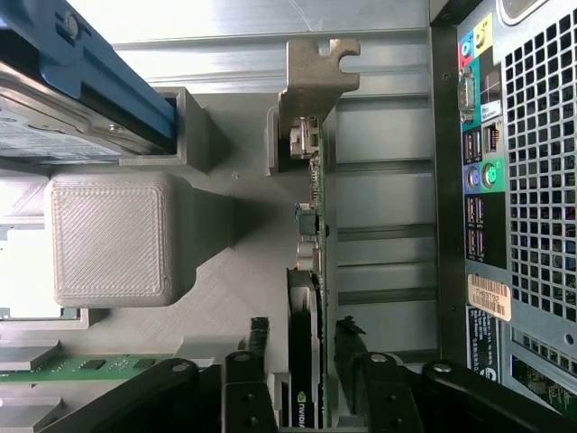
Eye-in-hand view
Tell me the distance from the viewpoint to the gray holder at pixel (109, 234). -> ~7.2 cm
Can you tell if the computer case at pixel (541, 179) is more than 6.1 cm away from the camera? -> Yes
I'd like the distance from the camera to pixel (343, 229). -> ~22.0 cm
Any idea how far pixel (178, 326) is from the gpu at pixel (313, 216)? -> ~12.5 cm
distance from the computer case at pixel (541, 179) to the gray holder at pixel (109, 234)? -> ~15.7 cm
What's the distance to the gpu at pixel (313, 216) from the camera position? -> ~14.1 cm
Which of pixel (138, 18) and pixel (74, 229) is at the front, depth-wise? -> Pixel (74, 229)
